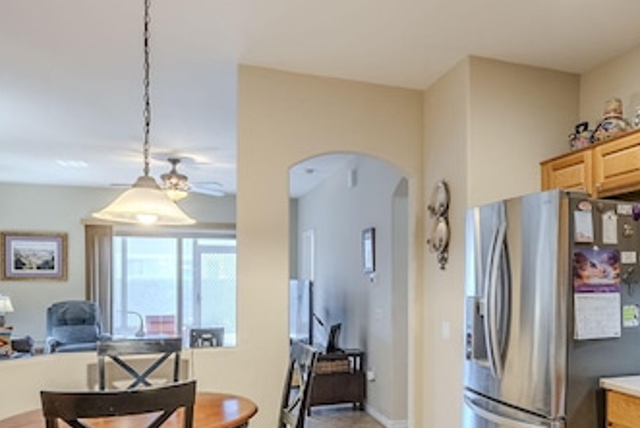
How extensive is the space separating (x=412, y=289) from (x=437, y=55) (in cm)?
162

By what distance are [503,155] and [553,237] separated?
44.6 inches

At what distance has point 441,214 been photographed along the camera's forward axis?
377cm

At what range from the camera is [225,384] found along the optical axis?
375 centimetres

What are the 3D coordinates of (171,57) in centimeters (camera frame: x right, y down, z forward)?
(-90, -97, 406)

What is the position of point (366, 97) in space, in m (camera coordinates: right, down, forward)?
(0.36, -0.81, 4.20)

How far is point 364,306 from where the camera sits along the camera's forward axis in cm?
609

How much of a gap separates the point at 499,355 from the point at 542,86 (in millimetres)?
1864

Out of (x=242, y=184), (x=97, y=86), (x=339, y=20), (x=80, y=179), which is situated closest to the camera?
(x=339, y=20)

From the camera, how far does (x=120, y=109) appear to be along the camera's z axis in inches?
213

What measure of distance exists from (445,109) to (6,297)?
7.36 metres

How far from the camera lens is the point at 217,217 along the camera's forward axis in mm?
9870

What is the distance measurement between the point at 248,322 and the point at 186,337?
641 centimetres

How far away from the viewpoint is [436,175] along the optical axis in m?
3.98

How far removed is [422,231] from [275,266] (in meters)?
1.09

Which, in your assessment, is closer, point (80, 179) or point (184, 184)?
point (184, 184)

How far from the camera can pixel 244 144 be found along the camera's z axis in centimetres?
395

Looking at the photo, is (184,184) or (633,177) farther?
(184,184)

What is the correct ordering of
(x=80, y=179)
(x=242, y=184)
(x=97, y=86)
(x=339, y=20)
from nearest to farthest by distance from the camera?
(x=339, y=20) → (x=242, y=184) → (x=97, y=86) → (x=80, y=179)

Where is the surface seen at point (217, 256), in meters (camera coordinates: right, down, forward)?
(-1.62, 0.75, 10.02)

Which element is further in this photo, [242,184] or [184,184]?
[184,184]

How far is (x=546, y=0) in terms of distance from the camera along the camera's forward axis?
2.82m

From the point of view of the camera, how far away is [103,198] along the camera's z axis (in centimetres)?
950
